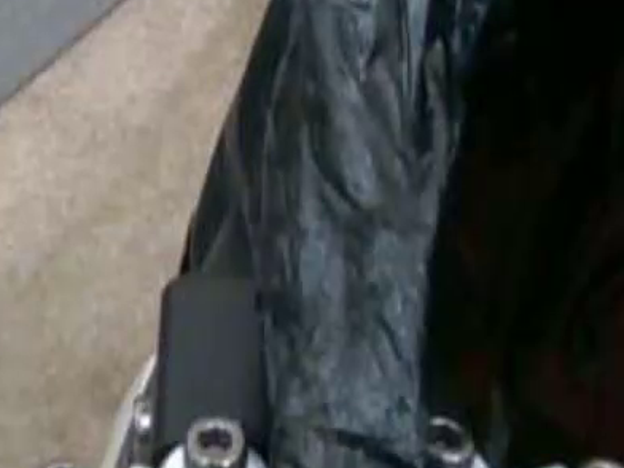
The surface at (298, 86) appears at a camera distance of 115 mm.
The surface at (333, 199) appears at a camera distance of 108 mm.
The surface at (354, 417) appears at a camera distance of 95 mm.
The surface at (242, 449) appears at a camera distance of 95 mm.
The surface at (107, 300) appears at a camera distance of 547 mm.
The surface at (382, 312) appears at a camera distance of 102 mm.
